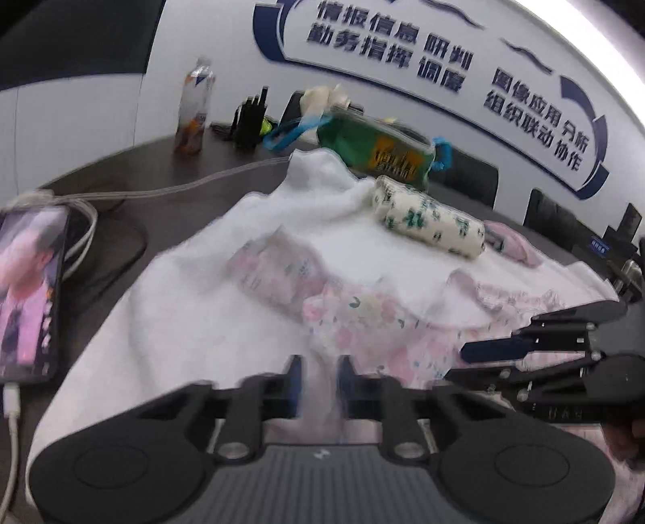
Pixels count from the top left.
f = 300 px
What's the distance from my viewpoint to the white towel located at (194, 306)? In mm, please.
The white towel located at (194, 306) sits about 185 mm away.
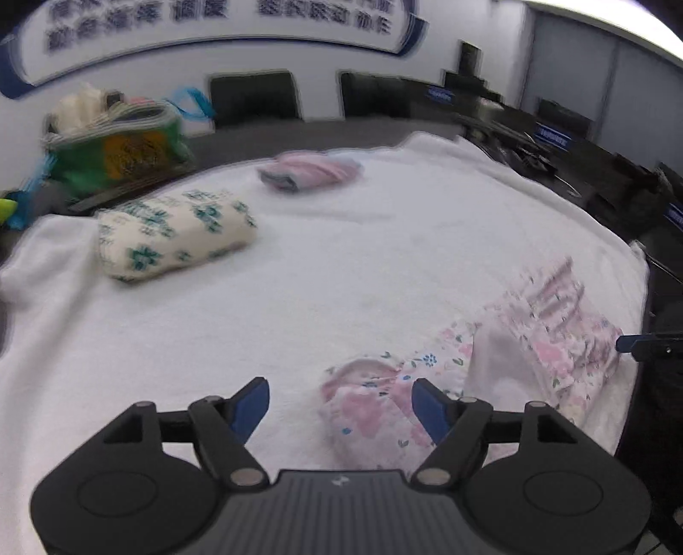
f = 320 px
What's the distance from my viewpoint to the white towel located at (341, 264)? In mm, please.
The white towel located at (341, 264) sits about 335 mm away.
